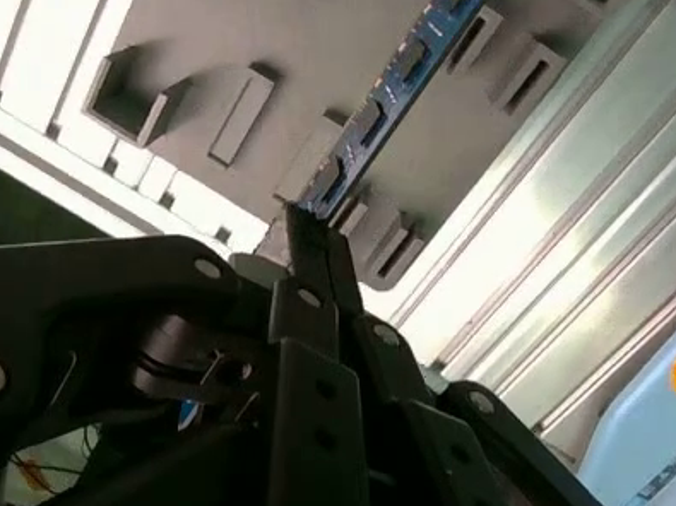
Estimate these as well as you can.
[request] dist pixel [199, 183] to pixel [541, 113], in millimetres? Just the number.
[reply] 191
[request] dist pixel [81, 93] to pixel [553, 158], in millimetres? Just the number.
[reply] 264
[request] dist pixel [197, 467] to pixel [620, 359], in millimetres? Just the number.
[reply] 393
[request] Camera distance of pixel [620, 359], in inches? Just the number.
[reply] 16.6
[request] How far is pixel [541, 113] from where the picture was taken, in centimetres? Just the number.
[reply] 37.0
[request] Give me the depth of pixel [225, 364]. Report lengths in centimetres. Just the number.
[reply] 10.9
